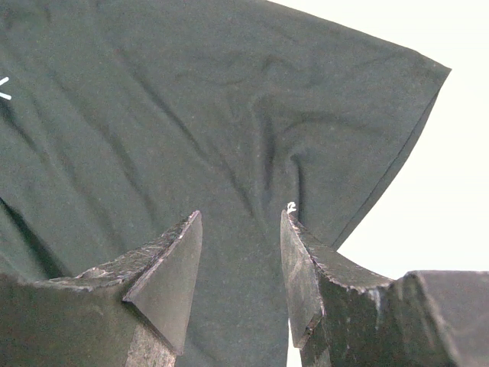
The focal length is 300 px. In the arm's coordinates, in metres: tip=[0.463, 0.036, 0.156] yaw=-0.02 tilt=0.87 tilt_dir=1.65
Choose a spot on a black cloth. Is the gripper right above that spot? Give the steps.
Black cloth: at (153, 111)
Where the gripper would land: (262, 198)
Offset right in the picture ≈ -0.108 m
Offset up in the picture ≈ 0.086 m
Picture right, in the arm's axes = (cos(yaw), sin(yaw)) = (cos(-0.02), sin(-0.02)) = (1.000, -0.020)
Picture up, in the arm's axes = (-sin(yaw), cos(yaw)) = (0.020, 1.000)
Move = offset right × picture right + offset up × picture up = -0.108 × (1.000, -0.020) + 0.086 × (0.020, 1.000) = (-0.106, 0.088) m
Target = tip + move = (0.463, 0.036) + (-0.106, 0.088) = (0.357, 0.124) m
Distance to move = √((-0.106)² + 0.088²) = 0.138 m
Lined up (within 0.02 m)? 0.138 ≥ 0.02, so no
